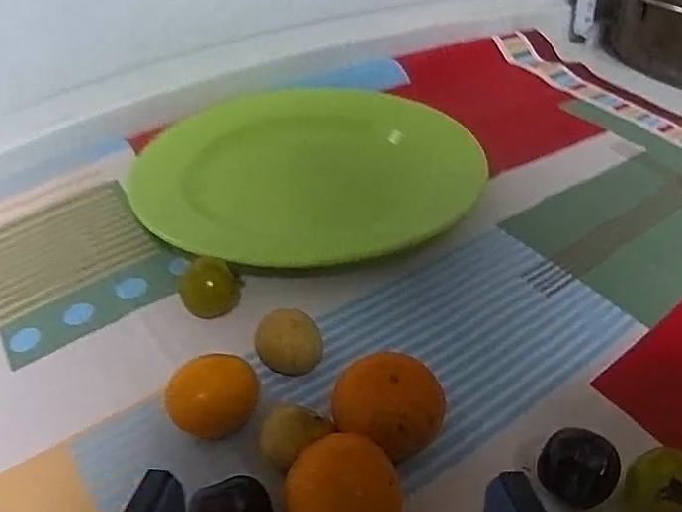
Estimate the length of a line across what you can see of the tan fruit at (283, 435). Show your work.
Real size ≈ 2.4 cm
Edges: (261, 455), (312, 411)
Size in the image = √((312 − 261)² + (455 − 411)²) = 67 px
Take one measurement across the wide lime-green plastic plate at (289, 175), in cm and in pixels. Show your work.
Real size ≈ 21.7 cm
Edges: (128, 195), (485, 161)
Size in the image = √((485 − 128)² + (195 − 161)²) = 359 px
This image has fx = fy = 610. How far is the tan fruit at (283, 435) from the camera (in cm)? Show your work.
Distance = focal length × real size / size in the image = 610 × 2.4 / 67 = 21.9 cm
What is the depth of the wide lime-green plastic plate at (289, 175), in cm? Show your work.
Distance = focal length × real size / size in the image = 610 × 21.7 / 359 = 36.9 cm
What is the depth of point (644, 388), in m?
0.247
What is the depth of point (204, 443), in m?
0.234
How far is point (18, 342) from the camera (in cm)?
27.9
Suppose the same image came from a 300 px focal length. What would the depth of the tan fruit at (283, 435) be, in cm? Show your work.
Distance = focal length × real size / size in the image = 300 × 2.4 / 67 = 10.7 cm
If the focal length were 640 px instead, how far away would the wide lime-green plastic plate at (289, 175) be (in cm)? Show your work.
Distance = focal length × real size / size in the image = 640 × 21.7 / 359 = 38.7 cm
